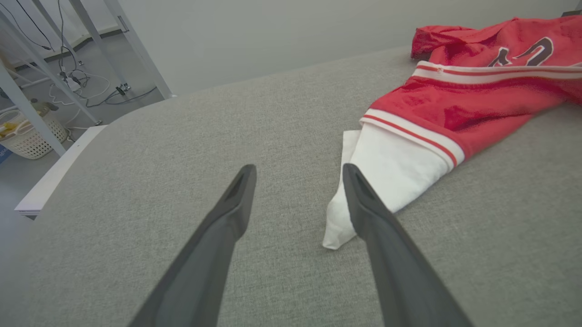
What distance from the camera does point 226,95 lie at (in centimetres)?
34.0

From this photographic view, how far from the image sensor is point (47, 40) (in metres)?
1.865

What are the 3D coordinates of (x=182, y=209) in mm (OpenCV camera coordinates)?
(-100, 49, 202)

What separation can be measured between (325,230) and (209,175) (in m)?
0.128

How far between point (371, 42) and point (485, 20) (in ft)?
1.031

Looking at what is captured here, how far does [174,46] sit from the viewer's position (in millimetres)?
537

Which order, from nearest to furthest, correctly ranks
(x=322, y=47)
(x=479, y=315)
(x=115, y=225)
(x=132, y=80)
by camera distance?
(x=479, y=315) < (x=115, y=225) < (x=322, y=47) < (x=132, y=80)

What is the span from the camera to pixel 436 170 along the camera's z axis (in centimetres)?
16.5

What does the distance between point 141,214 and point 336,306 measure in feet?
0.620

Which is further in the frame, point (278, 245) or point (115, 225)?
point (115, 225)

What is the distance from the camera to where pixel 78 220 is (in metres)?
0.221

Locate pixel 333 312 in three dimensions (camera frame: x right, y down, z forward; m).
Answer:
(0.027, 0.098, 0.136)

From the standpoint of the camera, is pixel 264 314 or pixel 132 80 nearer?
pixel 264 314

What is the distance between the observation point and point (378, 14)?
52.9cm

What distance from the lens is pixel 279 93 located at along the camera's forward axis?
1.027ft

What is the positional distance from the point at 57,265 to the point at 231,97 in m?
0.266

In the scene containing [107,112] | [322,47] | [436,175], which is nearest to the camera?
[436,175]

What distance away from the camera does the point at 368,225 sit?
2.99 inches

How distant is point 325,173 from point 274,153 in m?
0.058

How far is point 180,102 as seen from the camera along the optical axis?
1.171ft

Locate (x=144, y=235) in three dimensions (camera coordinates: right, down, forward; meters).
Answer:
(-0.129, 0.070, 0.191)

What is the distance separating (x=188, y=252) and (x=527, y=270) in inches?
7.82

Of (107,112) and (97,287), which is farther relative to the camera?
(107,112)
